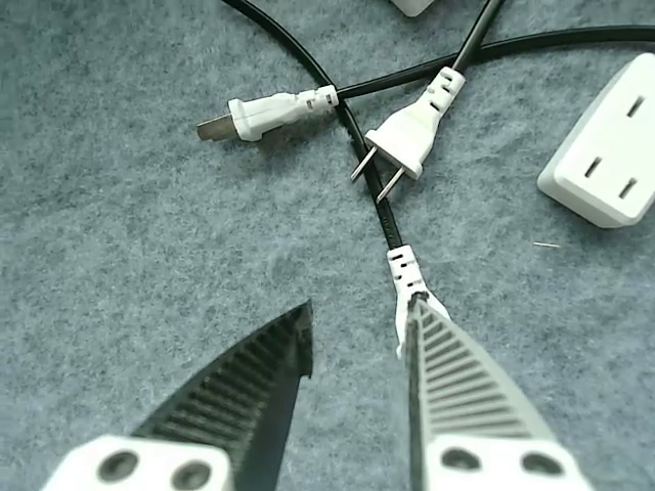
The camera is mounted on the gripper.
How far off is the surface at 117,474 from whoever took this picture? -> around 7.2 centimetres
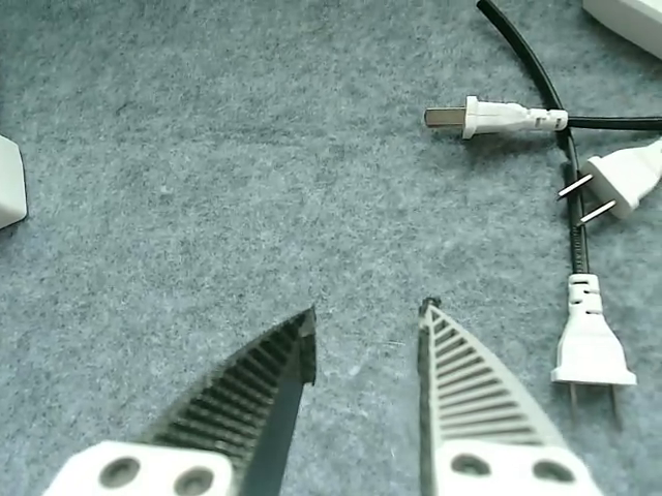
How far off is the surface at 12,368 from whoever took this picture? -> around 22.7 centimetres
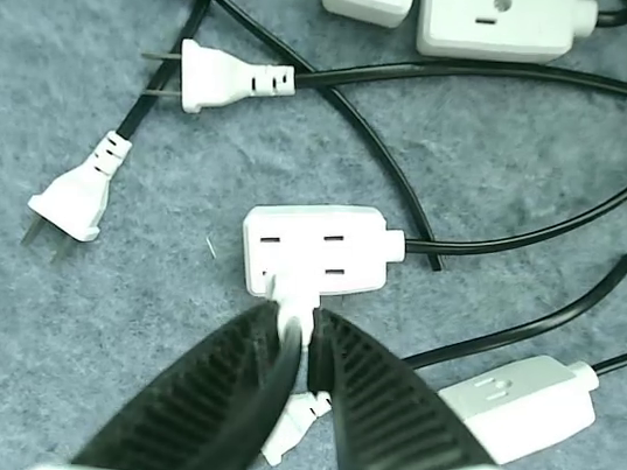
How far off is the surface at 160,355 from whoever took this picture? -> around 20.8 centimetres
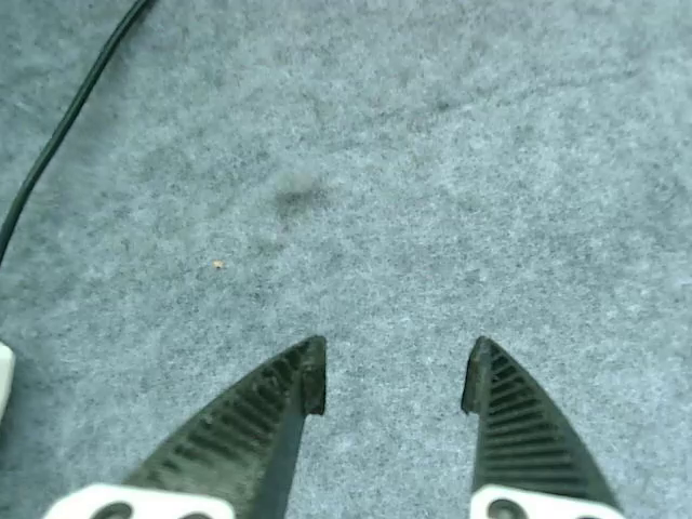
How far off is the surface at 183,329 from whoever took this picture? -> around 17.3 centimetres
